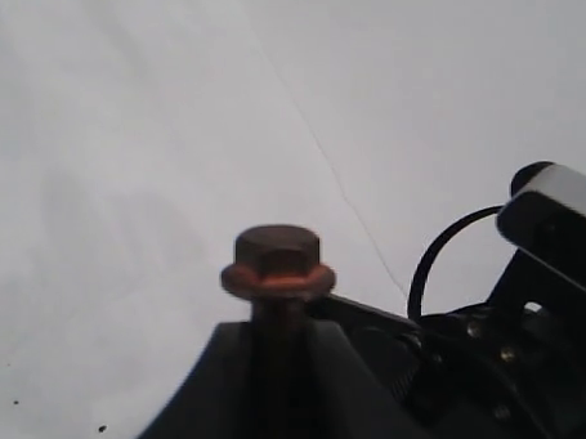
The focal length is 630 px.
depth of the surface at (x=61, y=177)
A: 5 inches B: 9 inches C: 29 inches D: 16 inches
D: 16 inches
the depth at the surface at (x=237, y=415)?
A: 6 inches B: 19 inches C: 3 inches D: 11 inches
C: 3 inches
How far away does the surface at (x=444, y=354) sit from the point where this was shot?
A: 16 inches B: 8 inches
B: 8 inches
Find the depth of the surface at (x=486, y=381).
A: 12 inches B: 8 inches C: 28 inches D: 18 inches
B: 8 inches
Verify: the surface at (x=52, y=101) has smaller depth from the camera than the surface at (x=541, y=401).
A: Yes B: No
B: No
